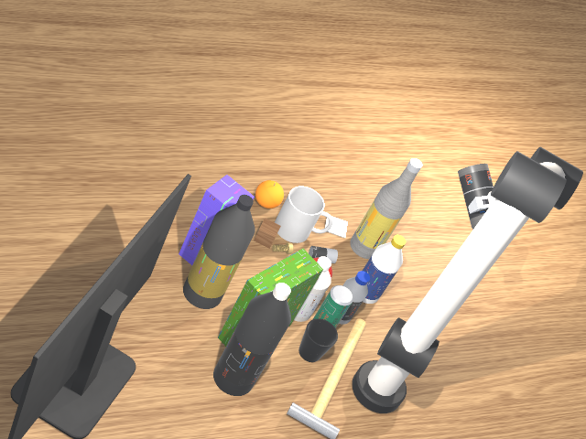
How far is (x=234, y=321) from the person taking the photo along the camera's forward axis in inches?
89.17

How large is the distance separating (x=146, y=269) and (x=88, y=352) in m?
0.222

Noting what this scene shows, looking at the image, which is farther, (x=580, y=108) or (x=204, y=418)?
(x=580, y=108)

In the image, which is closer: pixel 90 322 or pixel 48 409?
pixel 90 322

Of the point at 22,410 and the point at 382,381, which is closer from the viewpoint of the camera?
the point at 22,410

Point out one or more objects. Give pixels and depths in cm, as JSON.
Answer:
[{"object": "battery", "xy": [323, 251], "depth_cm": 255.0}, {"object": "tile", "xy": [338, 227], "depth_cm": 266.1}]

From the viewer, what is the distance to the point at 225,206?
7.469 feet

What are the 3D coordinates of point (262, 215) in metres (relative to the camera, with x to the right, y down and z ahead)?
(-0.072, -0.010, 2.605)

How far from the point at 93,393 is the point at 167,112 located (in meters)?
0.844

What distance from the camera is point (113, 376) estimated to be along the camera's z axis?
2.170 metres

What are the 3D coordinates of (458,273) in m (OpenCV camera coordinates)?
(0.305, 0.099, 2.038)

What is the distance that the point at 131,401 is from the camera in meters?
2.158

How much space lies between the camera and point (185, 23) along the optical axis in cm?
296.9

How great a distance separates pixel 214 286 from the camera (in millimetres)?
2309

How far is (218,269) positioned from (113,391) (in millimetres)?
328

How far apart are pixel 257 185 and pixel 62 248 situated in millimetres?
536

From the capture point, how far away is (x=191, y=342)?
2.299m

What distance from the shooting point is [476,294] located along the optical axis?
105.48 inches
